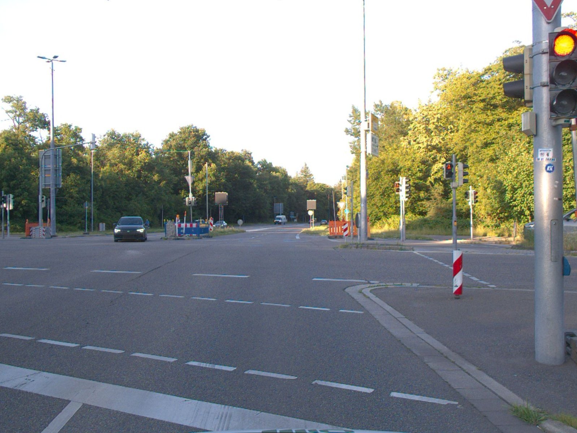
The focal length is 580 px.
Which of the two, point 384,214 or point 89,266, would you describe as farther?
point 384,214

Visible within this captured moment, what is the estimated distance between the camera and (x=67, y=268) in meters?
16.1

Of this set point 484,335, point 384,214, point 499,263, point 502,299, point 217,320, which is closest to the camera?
point 484,335

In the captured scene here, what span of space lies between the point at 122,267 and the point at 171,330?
9397 mm

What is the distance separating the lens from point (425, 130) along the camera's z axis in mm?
64846

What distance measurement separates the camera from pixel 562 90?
569 cm

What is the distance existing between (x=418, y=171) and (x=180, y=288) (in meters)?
52.2

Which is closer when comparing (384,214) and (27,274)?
(27,274)

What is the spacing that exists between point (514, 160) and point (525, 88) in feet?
130

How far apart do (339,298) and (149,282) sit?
467cm

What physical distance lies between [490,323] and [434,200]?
50.4m

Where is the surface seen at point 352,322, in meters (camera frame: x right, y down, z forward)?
(0.90, 1.42, 8.25)

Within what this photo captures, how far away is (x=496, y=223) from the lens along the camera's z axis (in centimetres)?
4447

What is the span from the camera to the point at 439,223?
4933 cm

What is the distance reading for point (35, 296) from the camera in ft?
34.6

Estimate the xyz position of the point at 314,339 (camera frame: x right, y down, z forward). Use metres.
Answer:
(0.31, 1.42, 7.08)

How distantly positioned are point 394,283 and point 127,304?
574 centimetres

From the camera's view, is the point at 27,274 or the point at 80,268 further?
the point at 80,268

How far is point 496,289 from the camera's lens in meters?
11.4

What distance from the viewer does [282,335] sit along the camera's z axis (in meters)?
7.30

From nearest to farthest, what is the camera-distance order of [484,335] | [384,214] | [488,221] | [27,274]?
[484,335], [27,274], [488,221], [384,214]

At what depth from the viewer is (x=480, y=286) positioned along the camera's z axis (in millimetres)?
11857

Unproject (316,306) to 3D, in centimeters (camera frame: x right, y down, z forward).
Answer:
(45, 138, 936)
